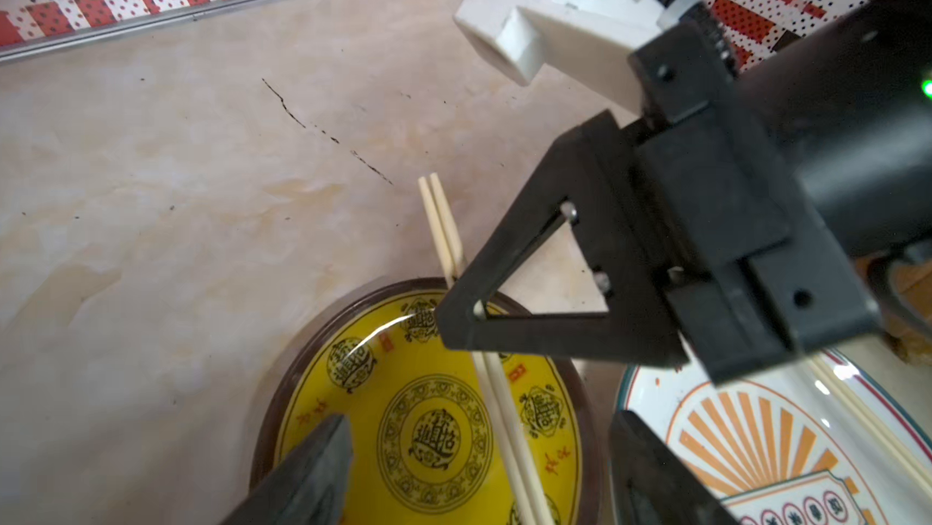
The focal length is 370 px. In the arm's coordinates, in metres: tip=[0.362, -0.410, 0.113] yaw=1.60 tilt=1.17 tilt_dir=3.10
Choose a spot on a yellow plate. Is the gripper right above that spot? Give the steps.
Yellow plate: at (318, 391)
Where the gripper would land: (441, 481)
Offset right in the image ~ -0.061 m
Offset up in the image ~ 0.032 m
Image right, in the arm's axes = (cos(yaw), sin(yaw)) = (cos(1.60), sin(1.60)) = (-0.029, 1.000)
Image up, in the arm's axes = (-sin(yaw), cos(yaw)) = (-1.000, -0.029)
Move = offset right * image right + offset up * image up = -0.061 * (-0.029, 1.000) + 0.032 * (-1.000, -0.029) = (-0.030, -0.062) m
Target = tip + move = (0.362, -0.410) + (-0.030, -0.062) = (0.332, -0.472) m
Length of the move = sqrt((-0.030)**2 + (-0.062)**2) = 0.069 m
Lined up (within 0.02 m)? 0.069 >= 0.02, so no
